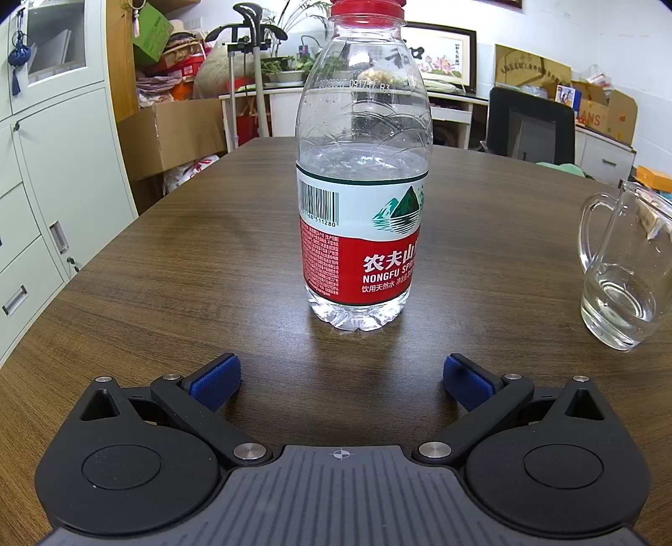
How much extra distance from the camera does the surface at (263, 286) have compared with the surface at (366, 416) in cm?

7.1 centimetres.

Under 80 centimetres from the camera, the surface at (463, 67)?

No.

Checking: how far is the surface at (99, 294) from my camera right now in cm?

19.7 centimetres.

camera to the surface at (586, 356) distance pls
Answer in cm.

15.2 centimetres.

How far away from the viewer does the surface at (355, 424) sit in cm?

13.1 centimetres.

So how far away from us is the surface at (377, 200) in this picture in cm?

12.5 centimetres.

